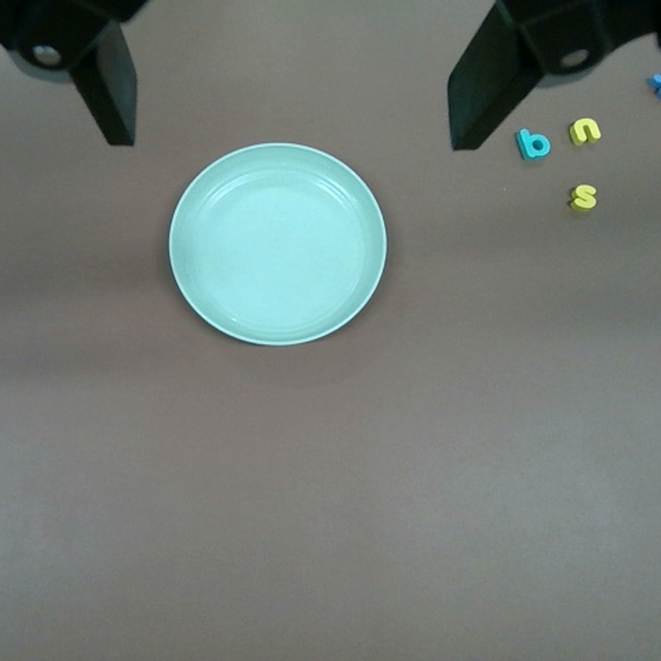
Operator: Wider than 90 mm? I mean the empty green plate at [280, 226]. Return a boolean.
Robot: true
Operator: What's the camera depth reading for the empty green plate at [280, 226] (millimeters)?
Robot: 515 mm
